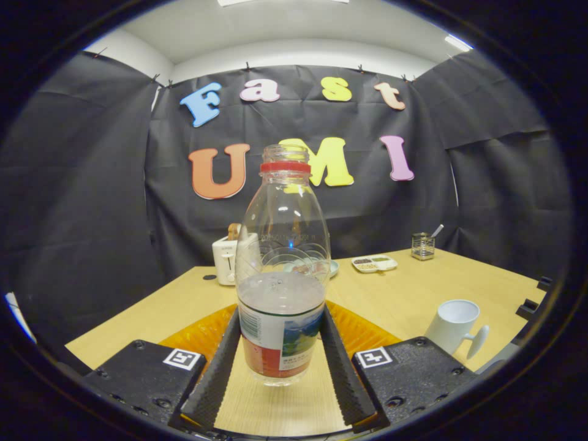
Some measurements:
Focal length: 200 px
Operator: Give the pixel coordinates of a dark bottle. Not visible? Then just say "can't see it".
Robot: can't see it
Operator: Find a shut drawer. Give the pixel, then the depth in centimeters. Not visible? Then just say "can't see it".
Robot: can't see it
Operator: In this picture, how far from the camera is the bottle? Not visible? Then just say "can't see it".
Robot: Around 10.2 cm.
